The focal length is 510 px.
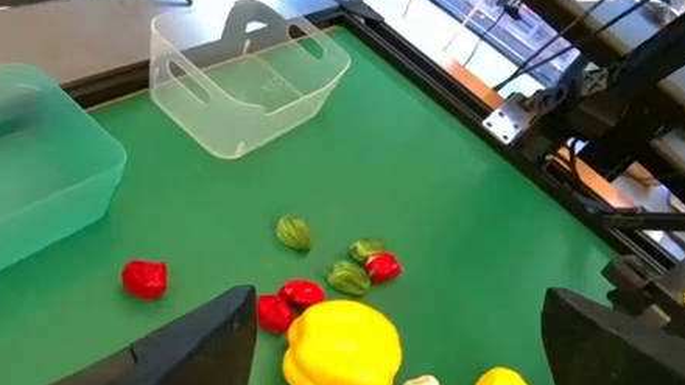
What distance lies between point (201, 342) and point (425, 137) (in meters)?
0.648

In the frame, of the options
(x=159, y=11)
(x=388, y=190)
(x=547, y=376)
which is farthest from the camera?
(x=159, y=11)

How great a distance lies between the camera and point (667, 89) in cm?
90.8

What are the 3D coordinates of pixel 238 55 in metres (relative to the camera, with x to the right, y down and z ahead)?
(-0.130, -0.170, 0.640)

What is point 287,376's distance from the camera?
1.187 ft

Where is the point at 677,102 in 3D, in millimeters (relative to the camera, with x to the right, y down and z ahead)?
(599, -161, 908)

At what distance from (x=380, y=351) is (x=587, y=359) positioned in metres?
0.291

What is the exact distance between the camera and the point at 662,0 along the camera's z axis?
46.48 inches

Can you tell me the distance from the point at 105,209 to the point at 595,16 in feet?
3.081

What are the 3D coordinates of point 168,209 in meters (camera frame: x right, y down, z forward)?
(-0.154, 0.016, 0.446)

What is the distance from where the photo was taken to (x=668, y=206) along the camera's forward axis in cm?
93.9

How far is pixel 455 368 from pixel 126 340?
290 mm

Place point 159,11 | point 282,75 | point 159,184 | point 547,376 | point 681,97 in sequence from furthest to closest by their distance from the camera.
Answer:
point 159,11 > point 681,97 > point 282,75 > point 547,376 > point 159,184

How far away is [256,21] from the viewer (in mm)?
669

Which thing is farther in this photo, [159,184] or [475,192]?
[475,192]

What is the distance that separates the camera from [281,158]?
55.1 cm

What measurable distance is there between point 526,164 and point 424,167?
0.645 ft

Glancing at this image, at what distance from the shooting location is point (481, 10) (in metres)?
3.211

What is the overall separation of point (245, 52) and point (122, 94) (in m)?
0.185

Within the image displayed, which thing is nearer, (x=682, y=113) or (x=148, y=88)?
(x=148, y=88)

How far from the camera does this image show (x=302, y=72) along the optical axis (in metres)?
0.629

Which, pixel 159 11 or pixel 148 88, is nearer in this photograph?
pixel 148 88

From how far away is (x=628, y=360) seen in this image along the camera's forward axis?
7.3cm
